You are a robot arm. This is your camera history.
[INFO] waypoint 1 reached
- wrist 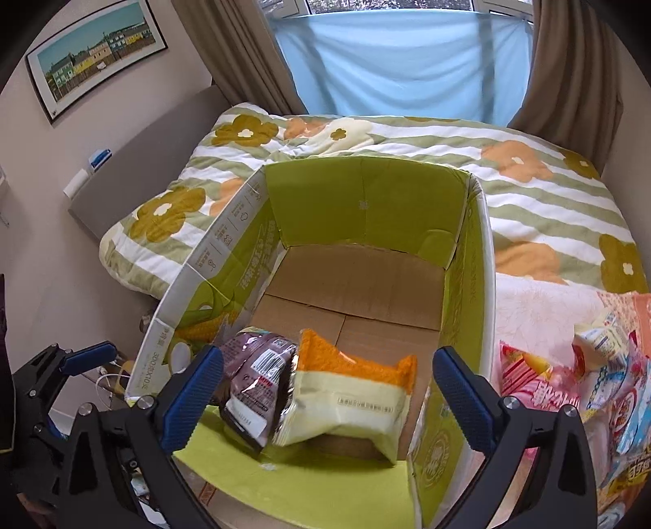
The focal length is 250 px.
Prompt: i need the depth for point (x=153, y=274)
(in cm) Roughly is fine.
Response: The camera is 64 cm from point (x=153, y=274).

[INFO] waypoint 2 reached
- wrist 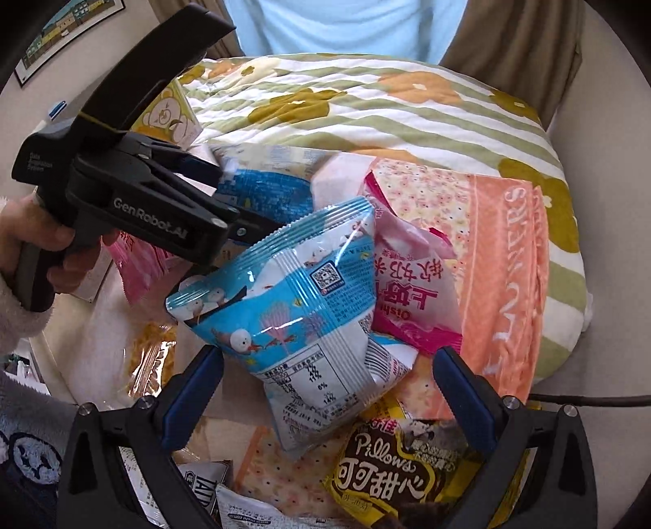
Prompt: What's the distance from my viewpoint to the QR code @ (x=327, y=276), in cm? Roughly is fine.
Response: It's about 11 cm away.

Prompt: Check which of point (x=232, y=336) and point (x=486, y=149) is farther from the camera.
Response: Point (x=486, y=149) lies farther out.

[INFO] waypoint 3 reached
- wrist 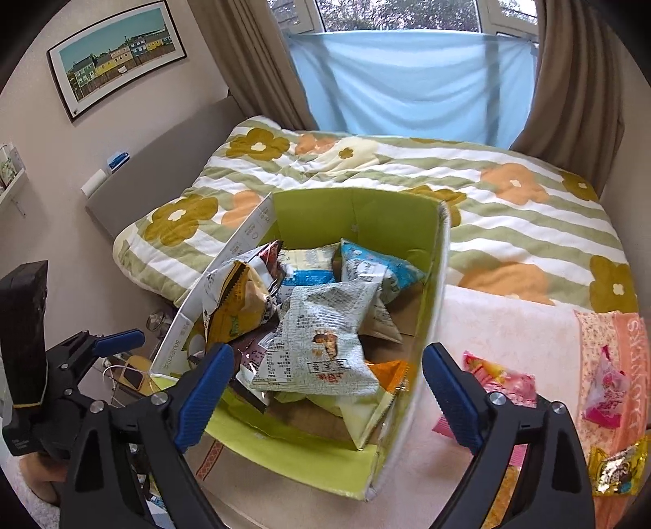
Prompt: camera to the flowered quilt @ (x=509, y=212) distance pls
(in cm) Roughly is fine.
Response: Roughly 61 cm from the viewpoint.

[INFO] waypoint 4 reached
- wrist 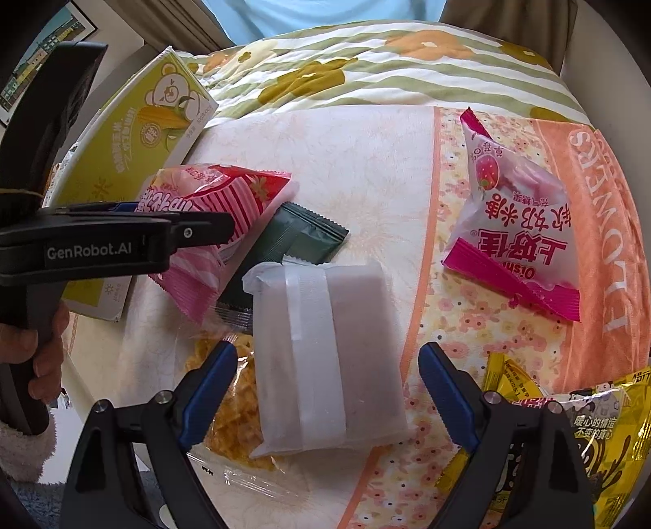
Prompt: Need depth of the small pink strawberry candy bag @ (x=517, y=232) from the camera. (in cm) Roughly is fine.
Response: Approximately 10 cm.

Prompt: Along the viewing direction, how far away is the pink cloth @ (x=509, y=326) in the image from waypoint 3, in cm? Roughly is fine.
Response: I'd estimate 27 cm.

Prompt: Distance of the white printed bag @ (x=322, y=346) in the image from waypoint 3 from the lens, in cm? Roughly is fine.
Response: Roughly 19 cm.

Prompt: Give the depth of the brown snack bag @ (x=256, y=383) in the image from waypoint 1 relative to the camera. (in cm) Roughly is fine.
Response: The camera is 18 cm from the brown snack bag @ (x=256, y=383) in the image from waypoint 1.

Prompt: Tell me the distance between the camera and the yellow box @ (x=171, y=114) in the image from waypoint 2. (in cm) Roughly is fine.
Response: Its depth is about 23 cm.

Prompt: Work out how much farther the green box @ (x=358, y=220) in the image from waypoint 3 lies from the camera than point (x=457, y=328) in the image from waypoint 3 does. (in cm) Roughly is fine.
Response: Estimated 5 cm.

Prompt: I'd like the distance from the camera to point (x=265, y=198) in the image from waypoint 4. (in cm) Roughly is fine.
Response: Close to 16 cm.

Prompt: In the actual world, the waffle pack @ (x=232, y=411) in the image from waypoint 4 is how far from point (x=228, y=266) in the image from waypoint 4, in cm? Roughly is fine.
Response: Somewhere around 10 cm.

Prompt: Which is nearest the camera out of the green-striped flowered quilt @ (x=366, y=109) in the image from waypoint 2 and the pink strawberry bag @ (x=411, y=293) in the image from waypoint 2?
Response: I'd say the pink strawberry bag.

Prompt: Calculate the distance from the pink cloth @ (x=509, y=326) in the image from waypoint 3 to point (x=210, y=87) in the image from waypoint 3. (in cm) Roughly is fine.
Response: That's roughly 170 cm.

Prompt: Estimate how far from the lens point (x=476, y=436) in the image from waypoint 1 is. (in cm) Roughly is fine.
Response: That's 6 cm.

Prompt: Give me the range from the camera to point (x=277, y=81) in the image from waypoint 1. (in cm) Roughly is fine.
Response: I'd say 104 cm.

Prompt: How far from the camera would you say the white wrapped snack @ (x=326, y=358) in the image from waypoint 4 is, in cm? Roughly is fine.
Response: Looks like 10 cm.

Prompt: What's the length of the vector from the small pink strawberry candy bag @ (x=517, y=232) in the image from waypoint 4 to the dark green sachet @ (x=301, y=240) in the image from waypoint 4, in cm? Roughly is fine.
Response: approx 13 cm

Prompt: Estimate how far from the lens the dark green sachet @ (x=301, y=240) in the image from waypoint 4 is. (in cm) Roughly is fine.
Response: Roughly 16 cm.

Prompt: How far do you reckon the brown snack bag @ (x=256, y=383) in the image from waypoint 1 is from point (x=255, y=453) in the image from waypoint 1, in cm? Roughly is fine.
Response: I'd say 6 cm.

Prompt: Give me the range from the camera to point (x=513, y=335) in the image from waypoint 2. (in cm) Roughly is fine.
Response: Point (x=513, y=335) in the image from waypoint 2 sits about 12 cm away.

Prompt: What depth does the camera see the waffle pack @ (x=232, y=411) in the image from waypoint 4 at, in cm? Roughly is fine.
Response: About 12 cm from the camera.

